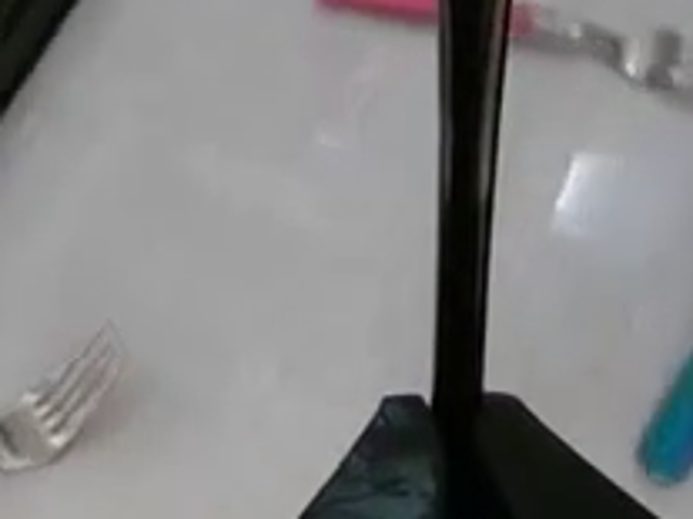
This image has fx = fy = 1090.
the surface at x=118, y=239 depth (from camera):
17 inches
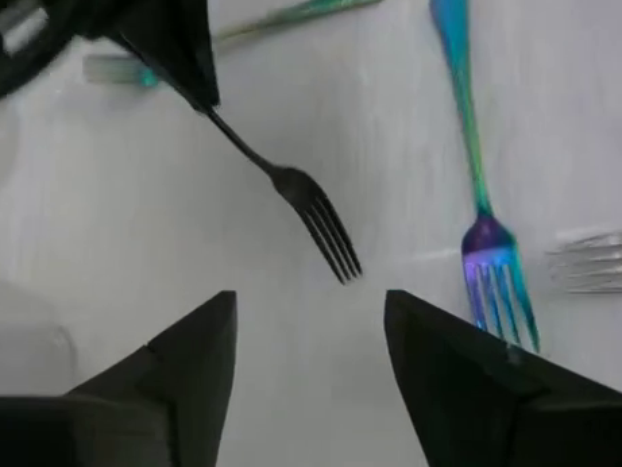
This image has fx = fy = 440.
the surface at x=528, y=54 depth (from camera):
9 inches
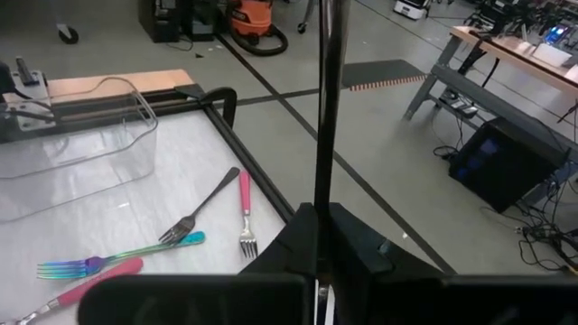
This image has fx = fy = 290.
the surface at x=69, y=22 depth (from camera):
97 inches
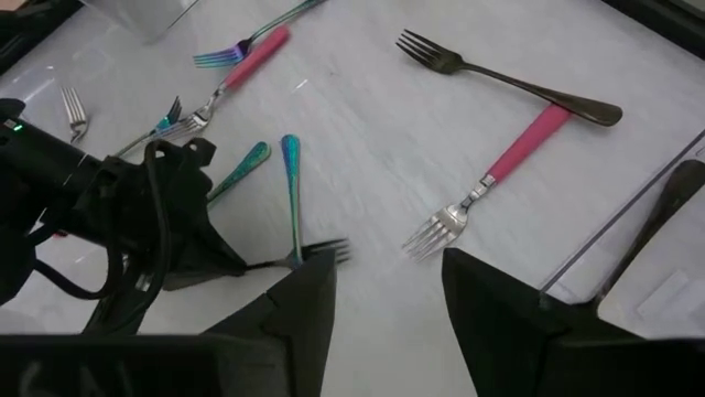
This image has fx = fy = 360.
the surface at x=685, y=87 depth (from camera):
11 inches
